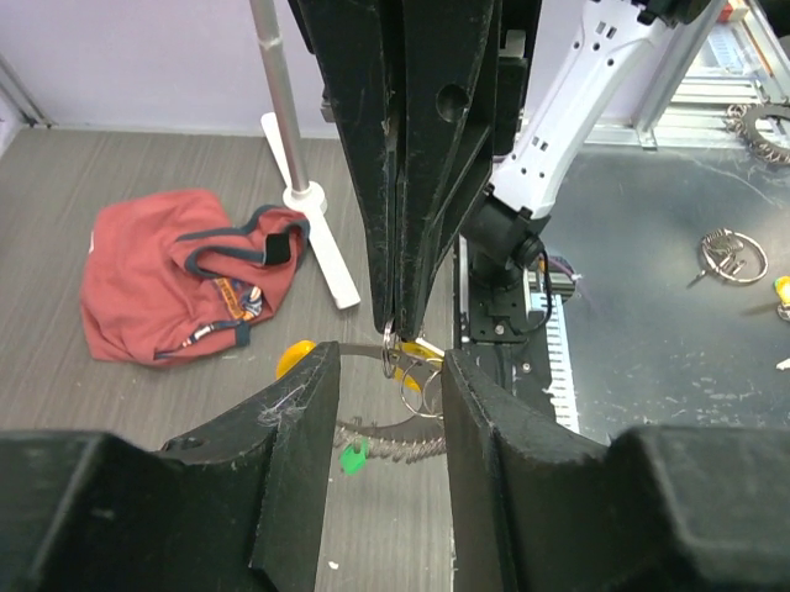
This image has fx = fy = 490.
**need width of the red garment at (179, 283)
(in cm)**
25.7 cm

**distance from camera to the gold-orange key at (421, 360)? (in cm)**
17.5 cm

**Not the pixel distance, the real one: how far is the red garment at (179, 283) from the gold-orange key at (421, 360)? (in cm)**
48.9 cm

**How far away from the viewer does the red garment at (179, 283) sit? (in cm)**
58.1 cm

